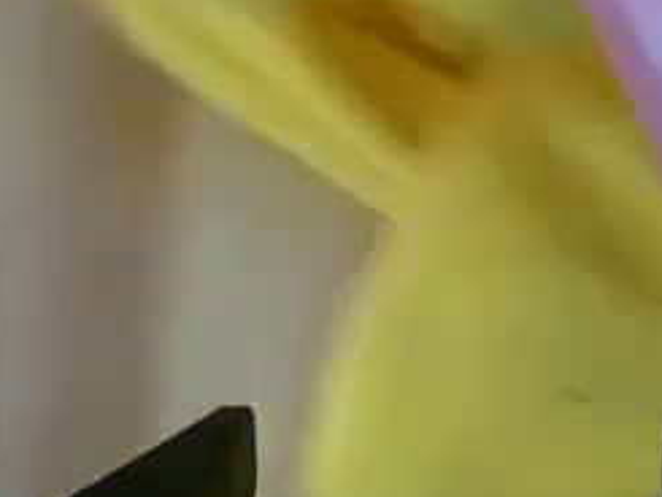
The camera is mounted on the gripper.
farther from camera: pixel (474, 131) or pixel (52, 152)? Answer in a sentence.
Between pixel (474, 131) and pixel (52, 152), the greater distance from the camera belongs to pixel (52, 152).
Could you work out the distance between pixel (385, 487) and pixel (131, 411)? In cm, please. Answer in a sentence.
The estimated distance from pixel (131, 411) to pixel (385, 487) is 5.5cm.
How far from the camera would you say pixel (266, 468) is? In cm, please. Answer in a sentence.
The distance between the lens and pixel (266, 468) is 18.4cm.
